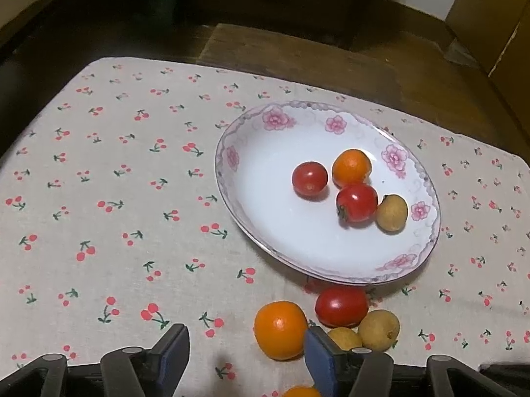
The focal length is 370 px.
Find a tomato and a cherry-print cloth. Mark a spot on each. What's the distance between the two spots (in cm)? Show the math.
Tomato: at (341, 304), depth ≈ 23.0 cm
Cherry-print cloth: at (101, 235), depth ≈ 24.9 cm
Difference in the image plane ≈ 17.2 cm
Depth difference = 24.9 − 23.0 = 1.9 cm
Distance = √(difference in the image plane² + depth difference²) = √(17.2² + 1.9²) = 17.3 cm
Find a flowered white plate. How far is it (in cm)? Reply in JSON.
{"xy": [259, 149], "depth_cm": 30.3}
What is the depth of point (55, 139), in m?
0.290
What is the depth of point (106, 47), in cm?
51.8
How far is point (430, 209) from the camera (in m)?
0.276
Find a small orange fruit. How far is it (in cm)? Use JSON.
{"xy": [281, 324], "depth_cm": 21.0}
